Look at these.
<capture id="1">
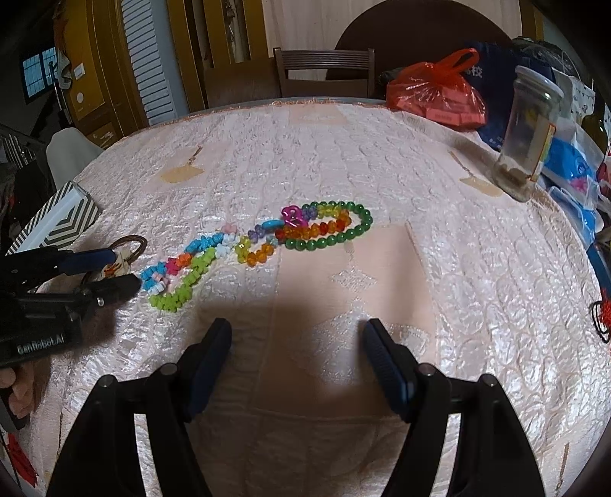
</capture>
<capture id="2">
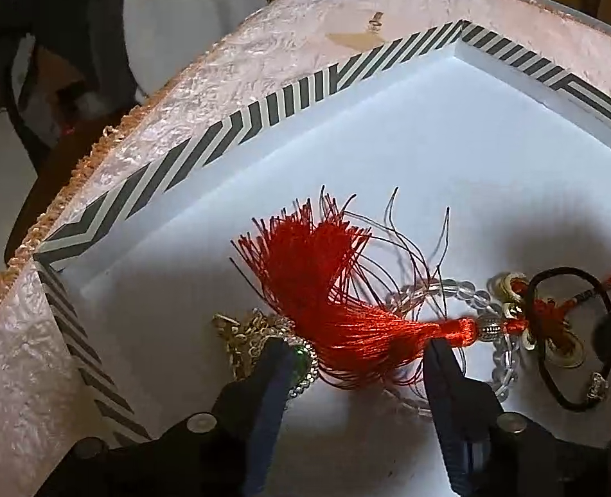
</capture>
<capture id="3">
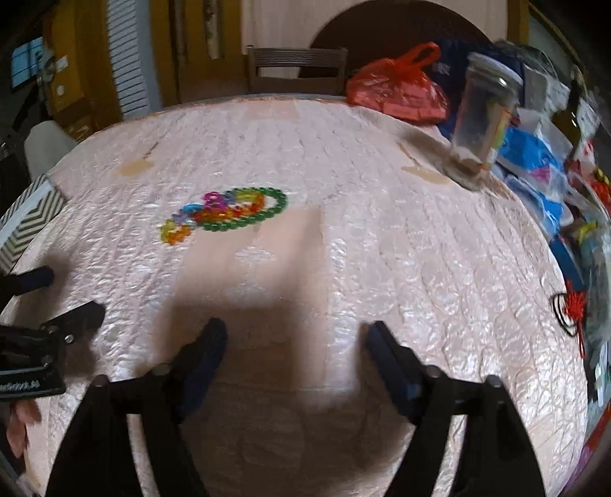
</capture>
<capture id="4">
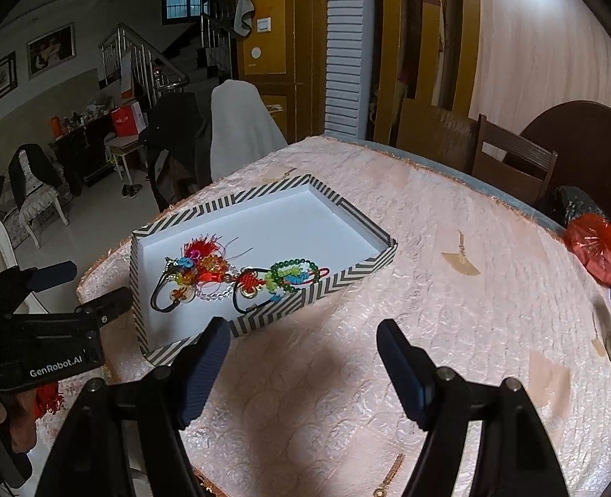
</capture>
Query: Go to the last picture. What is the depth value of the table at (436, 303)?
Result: 29.0 cm
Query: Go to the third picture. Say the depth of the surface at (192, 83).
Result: 75.0 cm
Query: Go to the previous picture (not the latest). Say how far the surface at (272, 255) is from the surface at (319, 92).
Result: 90.0 cm
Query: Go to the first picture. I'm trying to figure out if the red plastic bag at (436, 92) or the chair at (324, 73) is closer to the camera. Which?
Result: the red plastic bag
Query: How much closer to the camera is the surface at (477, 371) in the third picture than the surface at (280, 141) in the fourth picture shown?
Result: 97.3 cm
